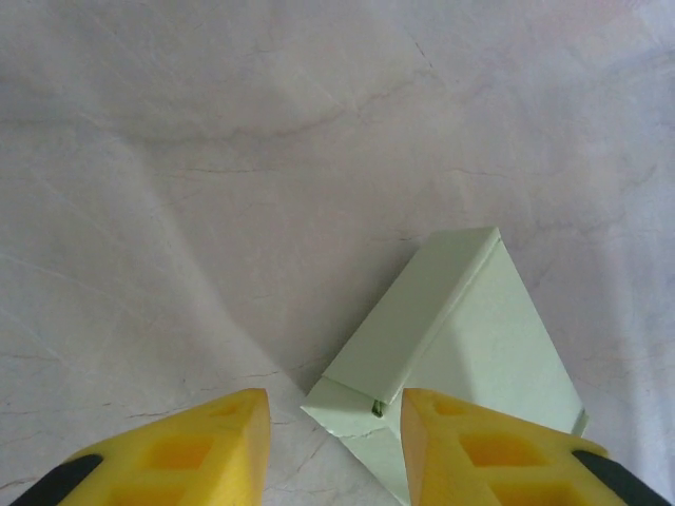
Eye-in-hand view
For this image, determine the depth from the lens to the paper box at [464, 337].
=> 7.3 inches
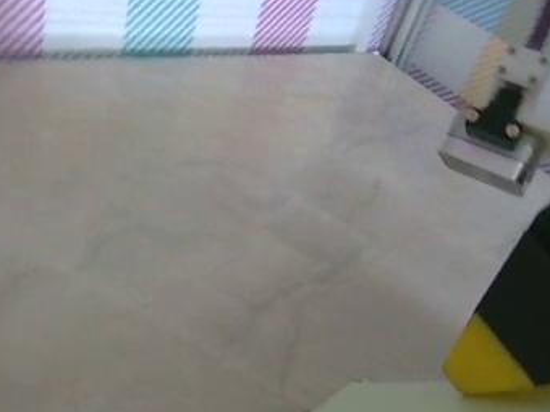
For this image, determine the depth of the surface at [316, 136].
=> 25.3 inches
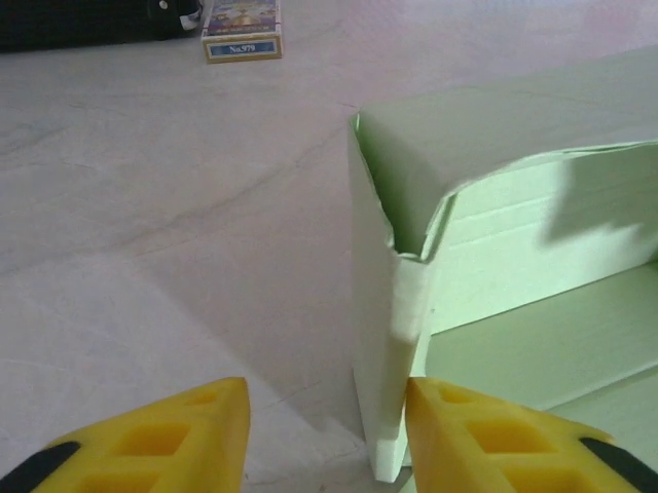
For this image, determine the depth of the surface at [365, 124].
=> 3.2 inches
